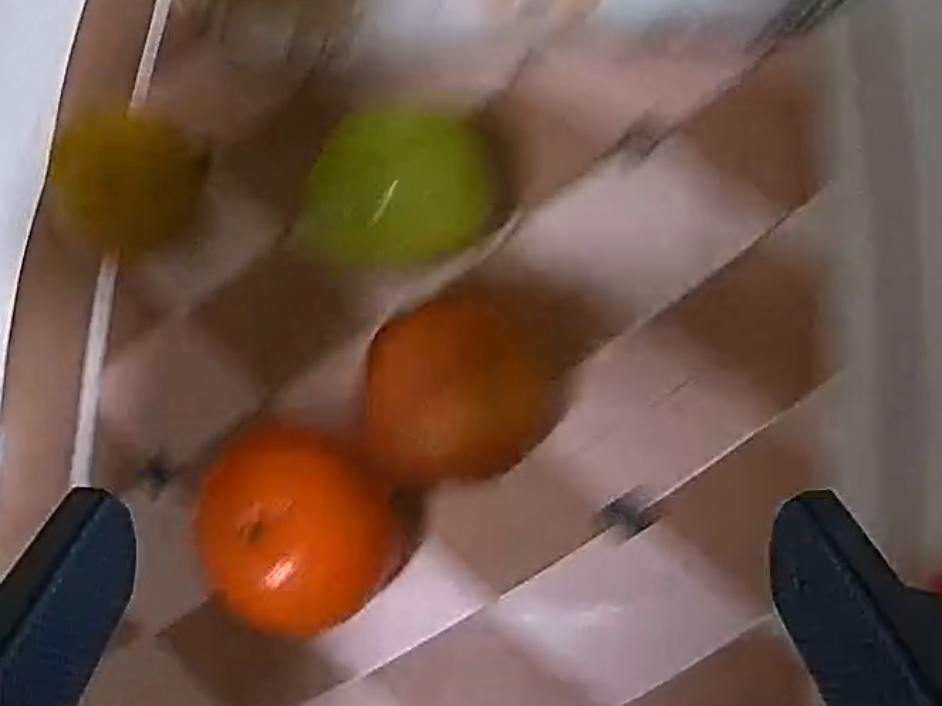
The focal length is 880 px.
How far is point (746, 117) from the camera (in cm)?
27.5
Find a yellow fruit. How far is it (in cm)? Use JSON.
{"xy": [134, 179], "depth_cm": 28.8}
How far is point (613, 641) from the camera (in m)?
0.244
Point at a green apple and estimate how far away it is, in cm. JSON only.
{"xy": [402, 185], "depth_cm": 25.3}
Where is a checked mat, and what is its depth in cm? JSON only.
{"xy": [682, 289], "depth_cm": 26.7}
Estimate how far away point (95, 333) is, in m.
0.326
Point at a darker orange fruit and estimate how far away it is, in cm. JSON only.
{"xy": [459, 387], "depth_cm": 22.8}
